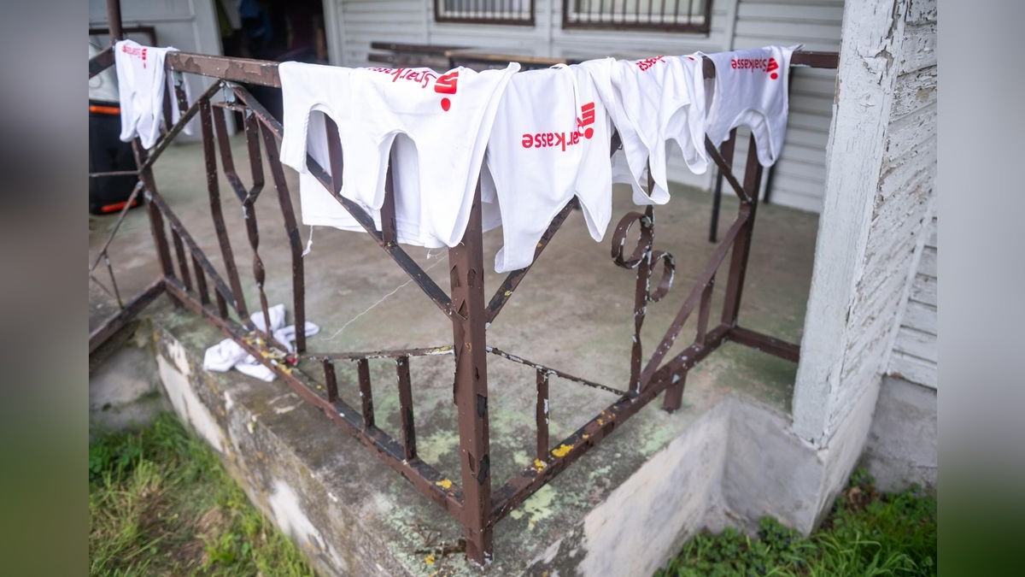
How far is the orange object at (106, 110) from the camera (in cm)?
474.6
